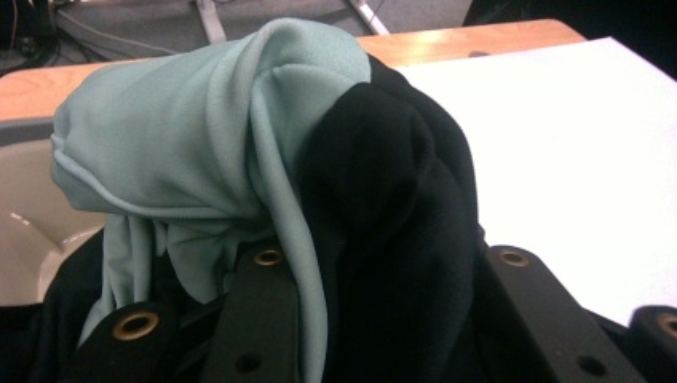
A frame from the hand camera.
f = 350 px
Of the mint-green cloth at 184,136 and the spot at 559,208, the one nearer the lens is the mint-green cloth at 184,136.
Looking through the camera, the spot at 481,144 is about 34.1 cm away.
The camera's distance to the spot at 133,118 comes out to 8.5 cm.
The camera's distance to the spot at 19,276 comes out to 18.6 cm.
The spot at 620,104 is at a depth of 43.6 cm.
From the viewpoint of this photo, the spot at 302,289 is 6.7 cm away.
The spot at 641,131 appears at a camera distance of 40.6 cm.
